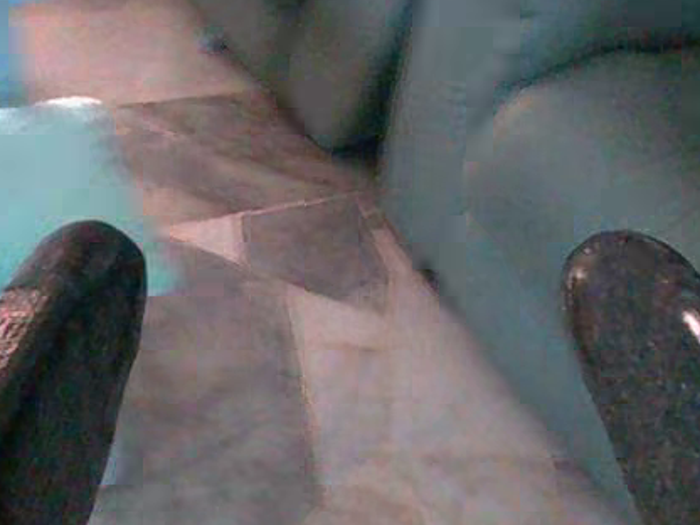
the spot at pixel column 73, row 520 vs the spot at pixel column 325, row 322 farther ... the spot at pixel column 325, row 322
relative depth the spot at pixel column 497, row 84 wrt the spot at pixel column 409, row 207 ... -25cm
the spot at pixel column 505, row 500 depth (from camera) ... 94cm
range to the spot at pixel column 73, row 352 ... 7cm
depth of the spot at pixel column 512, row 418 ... 102cm
